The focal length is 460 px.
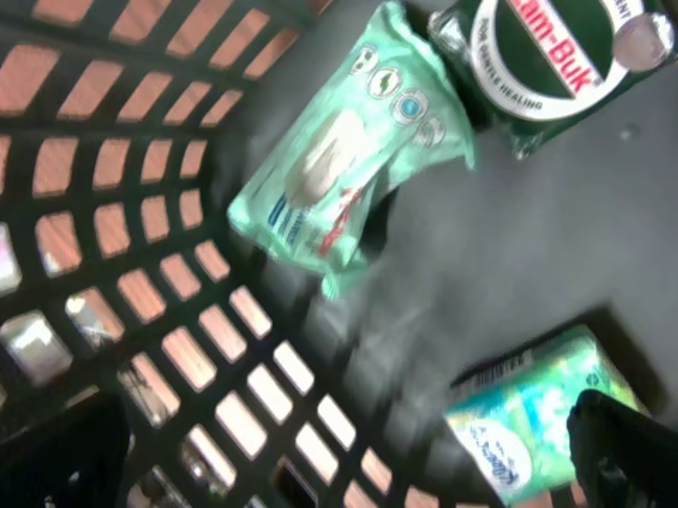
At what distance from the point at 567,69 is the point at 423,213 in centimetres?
8.4

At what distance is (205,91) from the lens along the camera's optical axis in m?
0.191

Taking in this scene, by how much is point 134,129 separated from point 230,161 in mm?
62

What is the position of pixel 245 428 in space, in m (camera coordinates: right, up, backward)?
(-0.039, -0.073, -0.193)

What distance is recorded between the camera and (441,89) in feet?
0.523

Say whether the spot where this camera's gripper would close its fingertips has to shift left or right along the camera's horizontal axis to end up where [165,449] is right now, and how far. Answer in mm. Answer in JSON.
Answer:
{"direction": "left", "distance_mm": 62}

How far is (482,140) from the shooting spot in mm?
196

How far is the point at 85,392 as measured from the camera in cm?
15.8

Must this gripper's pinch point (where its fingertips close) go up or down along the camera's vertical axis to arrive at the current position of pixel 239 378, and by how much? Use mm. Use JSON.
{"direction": "down", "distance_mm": 22}

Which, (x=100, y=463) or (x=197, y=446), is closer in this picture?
(x=100, y=463)

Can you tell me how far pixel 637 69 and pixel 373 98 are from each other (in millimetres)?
86

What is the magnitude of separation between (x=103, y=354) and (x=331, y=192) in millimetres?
105

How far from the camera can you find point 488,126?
19.0cm

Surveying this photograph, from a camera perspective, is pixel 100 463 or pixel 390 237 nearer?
pixel 100 463

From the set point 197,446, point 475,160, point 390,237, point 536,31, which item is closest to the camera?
point 536,31

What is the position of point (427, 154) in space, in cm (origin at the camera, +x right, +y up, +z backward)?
(3.2, 3.6, -16.6)

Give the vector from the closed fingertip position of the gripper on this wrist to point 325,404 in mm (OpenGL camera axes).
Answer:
(-7, -41, -134)

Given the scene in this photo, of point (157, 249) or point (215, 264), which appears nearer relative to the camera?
point (157, 249)

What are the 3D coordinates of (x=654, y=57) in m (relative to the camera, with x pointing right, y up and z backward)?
(0.099, 0.062, -0.141)

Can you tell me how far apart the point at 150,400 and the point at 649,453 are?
6.37 inches

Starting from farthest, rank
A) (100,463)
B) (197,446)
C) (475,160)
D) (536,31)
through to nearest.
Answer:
(475,160) > (197,446) > (536,31) > (100,463)

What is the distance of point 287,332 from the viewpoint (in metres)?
0.240

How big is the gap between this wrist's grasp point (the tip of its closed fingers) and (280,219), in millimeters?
112

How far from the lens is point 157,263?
0.207 metres

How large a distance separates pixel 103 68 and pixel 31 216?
0.191ft

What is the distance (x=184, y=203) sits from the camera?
0.742 ft

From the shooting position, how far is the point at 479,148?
0.197m
